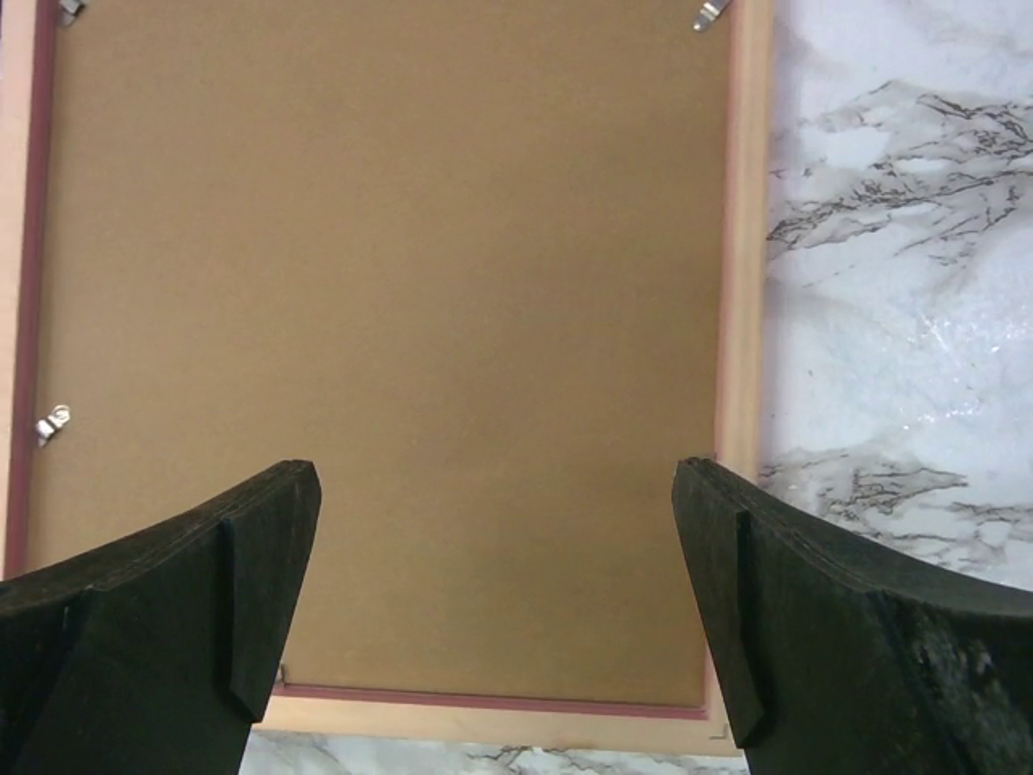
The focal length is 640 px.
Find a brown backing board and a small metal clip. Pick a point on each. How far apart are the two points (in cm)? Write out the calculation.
Brown backing board: pixel (396, 242), depth ≈ 29.5 cm
Small metal clip: pixel (55, 420), depth ≈ 32.0 cm
Difference across the image ≈ 19.8 cm
Depth difference = 32.0 - 29.5 = 2.5 cm
Straight-line distance = √(difference across the image² + depth difference²) = √(19.8² + 2.5²) = 20.0 cm
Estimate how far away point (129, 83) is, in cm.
31.8
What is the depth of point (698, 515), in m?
0.132
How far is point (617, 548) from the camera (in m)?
0.273
